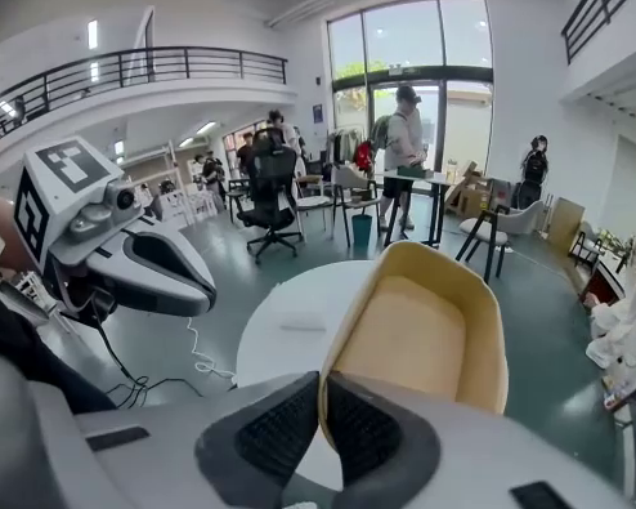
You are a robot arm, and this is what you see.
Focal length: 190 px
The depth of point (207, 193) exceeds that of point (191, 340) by 3.1 m.
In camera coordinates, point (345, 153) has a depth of 4.2 m.
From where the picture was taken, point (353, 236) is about 2.1 m away.
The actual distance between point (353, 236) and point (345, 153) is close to 2.9 m.
